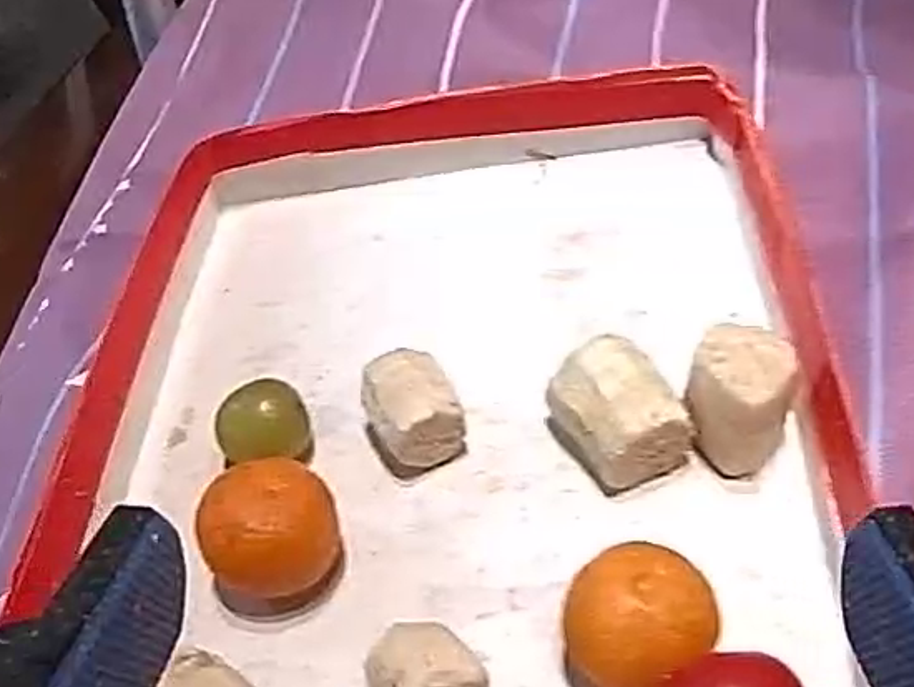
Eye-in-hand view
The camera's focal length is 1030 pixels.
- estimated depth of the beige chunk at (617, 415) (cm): 24.7
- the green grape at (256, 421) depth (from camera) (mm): 269
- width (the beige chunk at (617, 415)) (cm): 2.9
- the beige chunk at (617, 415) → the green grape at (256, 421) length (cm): 9.8
